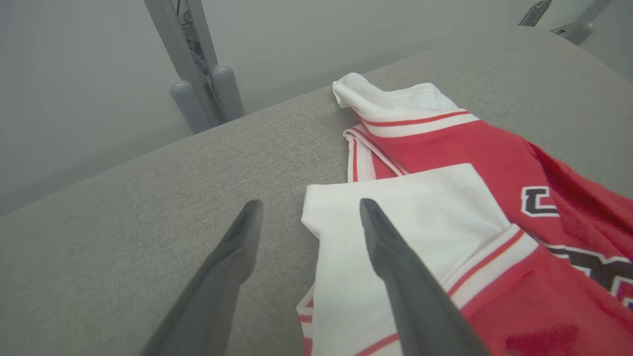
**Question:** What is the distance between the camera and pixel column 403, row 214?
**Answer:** 0.165 m

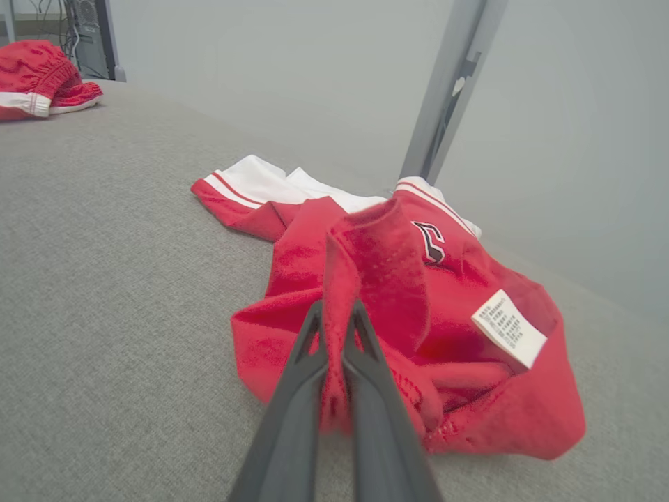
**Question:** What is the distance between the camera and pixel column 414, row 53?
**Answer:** 0.569 m

